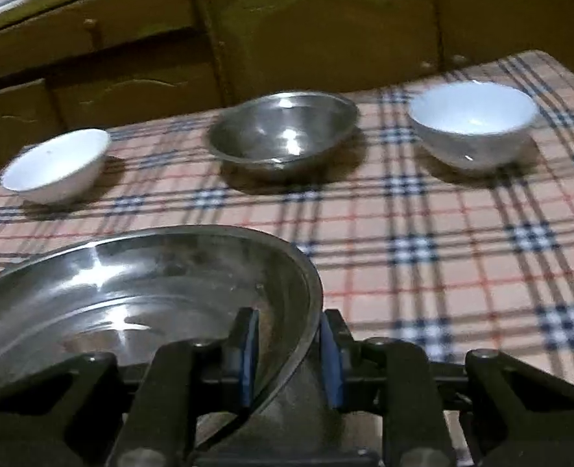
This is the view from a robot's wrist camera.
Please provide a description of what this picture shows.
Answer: The picture shows dark gripper fingers at a large, shiny metal dish in the foreground, with several smaller bowls behind it on a plaid-covered surface.
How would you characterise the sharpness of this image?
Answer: Somewhat soft and slightly blurred
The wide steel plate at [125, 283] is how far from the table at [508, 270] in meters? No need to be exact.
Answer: roughly 0.27 meters
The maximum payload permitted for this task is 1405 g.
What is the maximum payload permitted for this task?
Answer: The maximum permitted payload is 1405 g.
